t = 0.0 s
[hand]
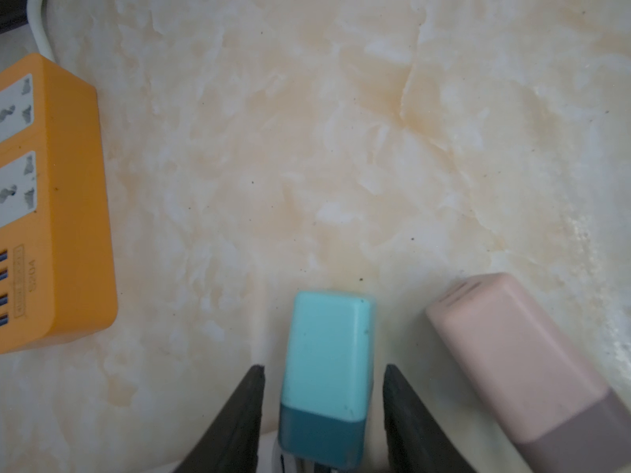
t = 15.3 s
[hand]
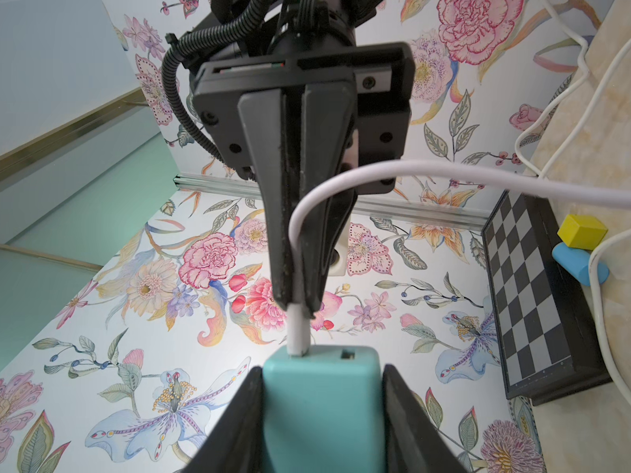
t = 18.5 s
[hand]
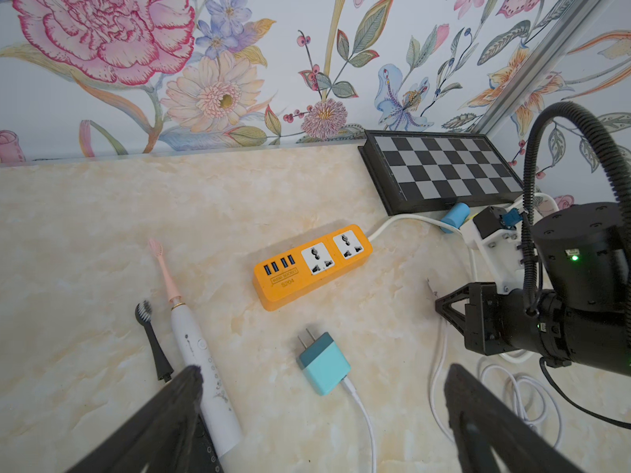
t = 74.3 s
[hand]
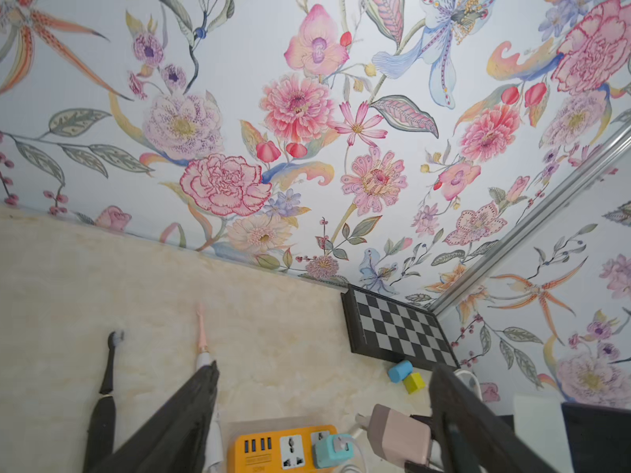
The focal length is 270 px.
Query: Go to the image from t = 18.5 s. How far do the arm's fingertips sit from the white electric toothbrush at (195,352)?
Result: The gap is 210 millimeters.
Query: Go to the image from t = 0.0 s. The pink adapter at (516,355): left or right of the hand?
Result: Right, as far as I can tell.
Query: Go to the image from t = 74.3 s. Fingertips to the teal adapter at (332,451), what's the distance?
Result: Estimated at 332 millimeters.
